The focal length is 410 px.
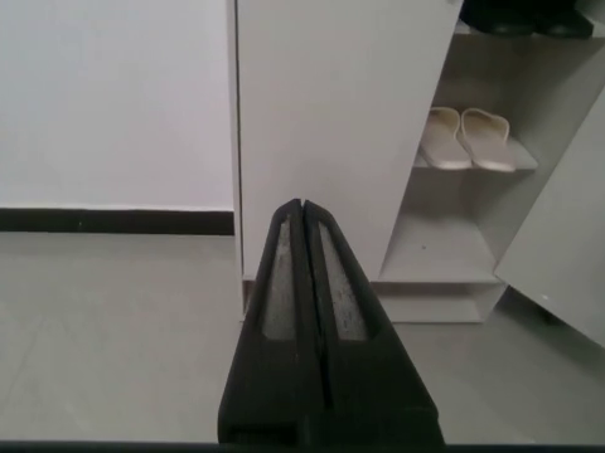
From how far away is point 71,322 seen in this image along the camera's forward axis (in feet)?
2.46

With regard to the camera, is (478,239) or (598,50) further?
(478,239)

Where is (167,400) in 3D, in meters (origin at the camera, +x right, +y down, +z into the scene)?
(-0.225, 0.288, 0.666)

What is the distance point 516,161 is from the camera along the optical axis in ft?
2.21

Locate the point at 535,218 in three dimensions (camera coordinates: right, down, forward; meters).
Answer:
(0.352, -0.012, 0.665)

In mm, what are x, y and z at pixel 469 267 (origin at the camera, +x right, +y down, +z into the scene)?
(299, 74, 779)

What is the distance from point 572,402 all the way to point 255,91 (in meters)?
0.76

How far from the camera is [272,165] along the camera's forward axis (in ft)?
1.77

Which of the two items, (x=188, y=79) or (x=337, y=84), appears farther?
(x=188, y=79)

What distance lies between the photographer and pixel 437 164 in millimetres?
631

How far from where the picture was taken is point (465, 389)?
752mm

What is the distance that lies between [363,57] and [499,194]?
1.467ft

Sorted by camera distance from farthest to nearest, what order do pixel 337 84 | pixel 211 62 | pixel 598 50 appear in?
pixel 211 62
pixel 598 50
pixel 337 84

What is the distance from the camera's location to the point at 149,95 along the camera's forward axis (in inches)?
28.86

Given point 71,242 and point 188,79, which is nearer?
point 188,79

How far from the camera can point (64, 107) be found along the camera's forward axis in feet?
2.41

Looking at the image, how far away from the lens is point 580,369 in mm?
812

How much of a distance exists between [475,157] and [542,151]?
0.11 m

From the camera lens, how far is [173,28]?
666 millimetres

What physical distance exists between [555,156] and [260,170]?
432mm

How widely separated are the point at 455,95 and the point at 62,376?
2.811ft

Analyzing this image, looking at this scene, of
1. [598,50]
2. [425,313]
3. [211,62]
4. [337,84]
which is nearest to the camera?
[337,84]

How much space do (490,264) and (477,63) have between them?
14.11 inches
